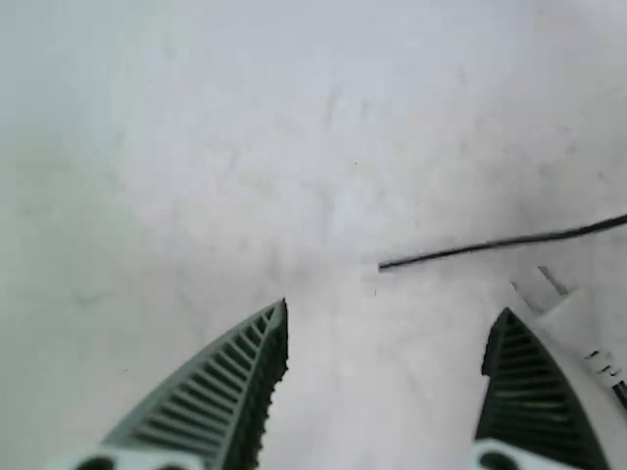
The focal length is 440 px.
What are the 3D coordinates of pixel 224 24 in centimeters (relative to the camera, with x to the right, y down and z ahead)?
(-3.3, -8.6, 18.7)

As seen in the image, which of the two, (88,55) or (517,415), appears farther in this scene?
(88,55)

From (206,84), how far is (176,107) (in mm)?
15

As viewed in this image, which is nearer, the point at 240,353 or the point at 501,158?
the point at 240,353

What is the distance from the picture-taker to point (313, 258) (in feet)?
0.570

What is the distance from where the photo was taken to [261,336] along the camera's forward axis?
4.36 inches

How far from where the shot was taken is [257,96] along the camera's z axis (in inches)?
7.20

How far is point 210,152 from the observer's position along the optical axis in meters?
0.180

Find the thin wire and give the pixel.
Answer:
(490, 244)

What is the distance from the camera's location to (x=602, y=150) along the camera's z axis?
0.582 feet

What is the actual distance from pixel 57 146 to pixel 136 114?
35mm

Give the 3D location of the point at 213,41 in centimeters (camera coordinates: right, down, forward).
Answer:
(-3.8, -7.8, 18.6)

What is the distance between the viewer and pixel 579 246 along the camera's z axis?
0.568 ft

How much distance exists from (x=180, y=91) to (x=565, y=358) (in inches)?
7.21

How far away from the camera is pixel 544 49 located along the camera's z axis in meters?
0.183

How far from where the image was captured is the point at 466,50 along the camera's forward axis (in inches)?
7.21

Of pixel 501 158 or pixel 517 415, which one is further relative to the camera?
pixel 501 158

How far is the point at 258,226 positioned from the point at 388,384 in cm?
7.8
